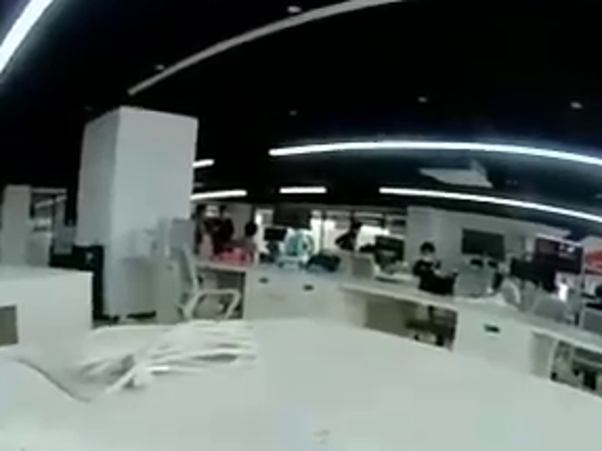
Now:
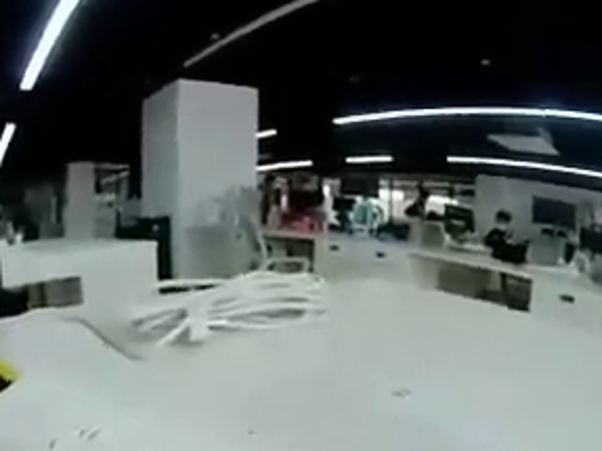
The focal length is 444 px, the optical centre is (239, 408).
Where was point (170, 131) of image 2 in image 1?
[110, 158]
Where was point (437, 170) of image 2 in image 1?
[369, 202]
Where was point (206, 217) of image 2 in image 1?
[139, 247]
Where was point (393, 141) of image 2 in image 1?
[327, 173]
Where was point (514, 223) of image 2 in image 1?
[442, 254]
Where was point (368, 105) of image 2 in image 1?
[305, 137]
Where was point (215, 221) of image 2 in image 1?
[147, 252]
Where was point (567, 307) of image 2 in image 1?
[492, 337]
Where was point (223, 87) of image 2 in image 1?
[164, 115]
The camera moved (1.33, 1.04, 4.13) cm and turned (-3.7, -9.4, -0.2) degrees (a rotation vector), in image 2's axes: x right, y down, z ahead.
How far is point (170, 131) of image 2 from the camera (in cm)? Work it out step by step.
Same point in image 1: (110, 158)
Lens distortion: too large to triangulate
Estimated depth: about 401.2 cm
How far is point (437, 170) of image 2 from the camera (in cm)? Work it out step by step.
Same point in image 1: (369, 202)
Lens distortion: too large to triangulate
Estimated depth: about 420.6 cm
